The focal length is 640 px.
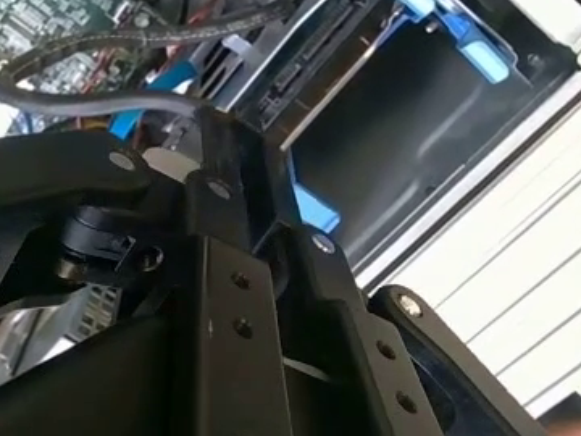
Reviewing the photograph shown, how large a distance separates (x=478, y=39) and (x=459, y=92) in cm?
5.1

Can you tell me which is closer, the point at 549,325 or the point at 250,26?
the point at 250,26

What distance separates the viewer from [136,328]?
86 mm

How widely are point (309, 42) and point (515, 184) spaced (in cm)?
23.2

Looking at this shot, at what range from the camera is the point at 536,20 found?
7.17 inches

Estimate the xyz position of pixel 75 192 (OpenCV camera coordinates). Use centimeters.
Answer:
(-3.4, -0.4, 9.7)

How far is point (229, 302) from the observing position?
8.9cm

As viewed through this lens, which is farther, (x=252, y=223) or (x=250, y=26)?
(x=250, y=26)

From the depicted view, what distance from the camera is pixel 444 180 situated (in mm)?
217

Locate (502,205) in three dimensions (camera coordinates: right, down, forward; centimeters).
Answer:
(12.6, -0.8, 40.1)

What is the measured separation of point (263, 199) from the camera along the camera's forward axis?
0.450ft

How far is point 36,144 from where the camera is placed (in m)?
0.10

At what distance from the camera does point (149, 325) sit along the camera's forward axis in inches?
3.48

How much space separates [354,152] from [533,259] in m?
0.20

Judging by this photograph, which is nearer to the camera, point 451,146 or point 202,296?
point 202,296

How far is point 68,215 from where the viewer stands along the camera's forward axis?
0.10 m
